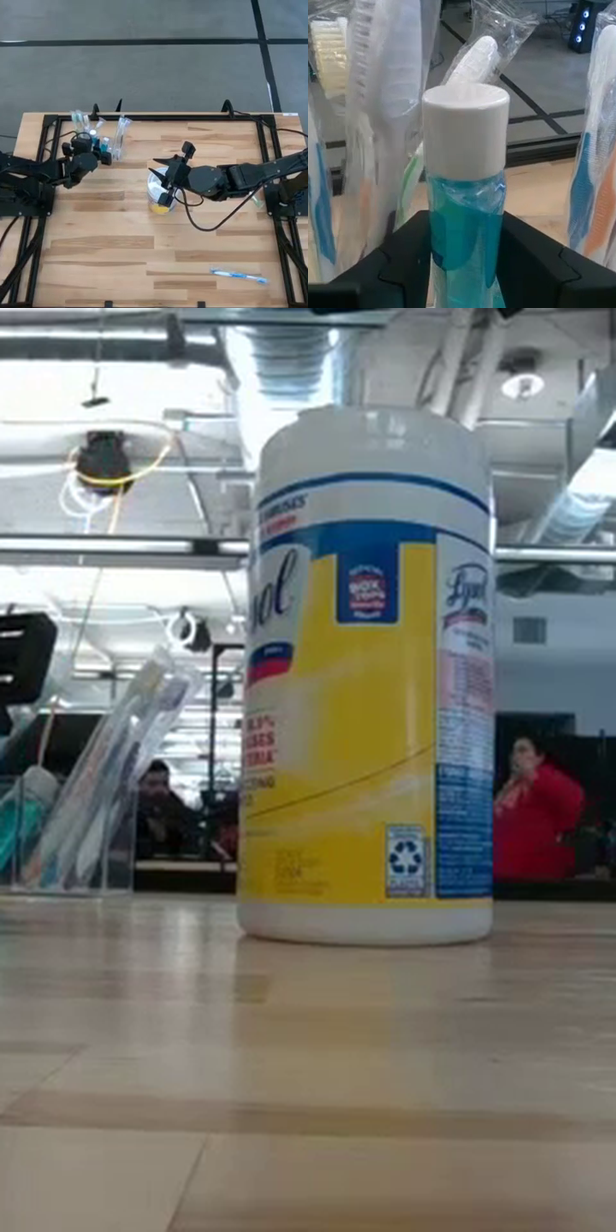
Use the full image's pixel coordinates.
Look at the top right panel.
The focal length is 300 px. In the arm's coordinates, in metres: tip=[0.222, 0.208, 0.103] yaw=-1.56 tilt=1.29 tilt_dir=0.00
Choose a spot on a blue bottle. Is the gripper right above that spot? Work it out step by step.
Blue bottle: pixel (463, 222)
Spot straight below the gripper: (463, 221)
Gap right in the picture ≈ -0.003 m
Gap up in the picture ≈ -0.023 m
Picture right, in the arm's axes = (cos(yaw), sin(yaw)) = (cos(-1.56), sin(-1.56)) = (0.011, -1.000)
Picture up, in the arm's axes = (-sin(yaw), cos(yaw)) = (1.000, 0.011)
Move = gap right · picture right + gap up · picture up = -0.003 · (0.011, -1.000) + (-0.023) · (1.000, 0.011) = (-0.023, 0.003) m
Goal = tip + move = (0.222, 0.208) + (-0.023, 0.003) = (0.199, 0.211) m
Distance to move = √((-0.023)² + 0.003²) = 0.023 m
Lined up (within 0.02 m)? 0.023 ≥ 0.02, so no
